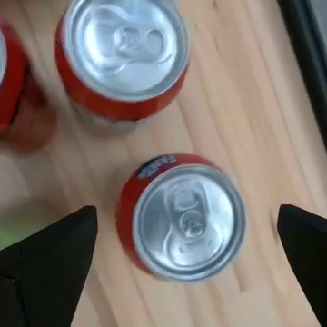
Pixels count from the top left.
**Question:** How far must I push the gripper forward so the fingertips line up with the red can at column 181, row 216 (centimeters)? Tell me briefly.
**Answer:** Close to 1.6 cm.

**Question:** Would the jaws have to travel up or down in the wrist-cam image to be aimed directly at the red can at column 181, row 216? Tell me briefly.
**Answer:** Down in the wrist-cam view.

